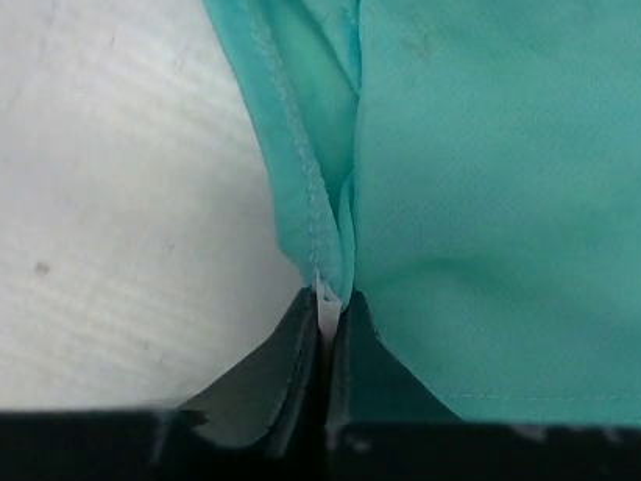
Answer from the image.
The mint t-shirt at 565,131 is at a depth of 15 centimeters.
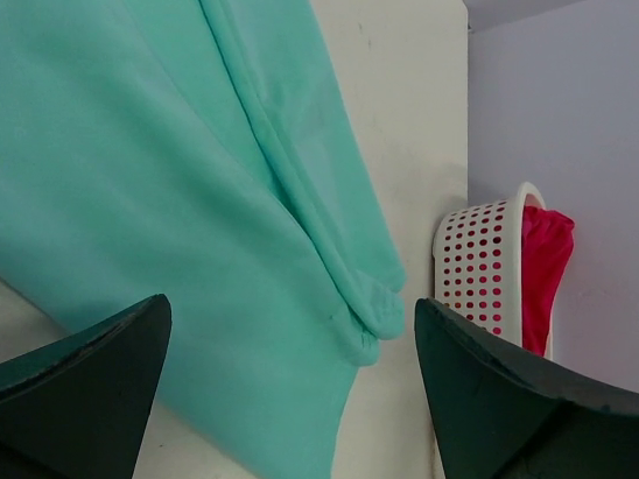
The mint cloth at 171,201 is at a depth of 21 centimeters.
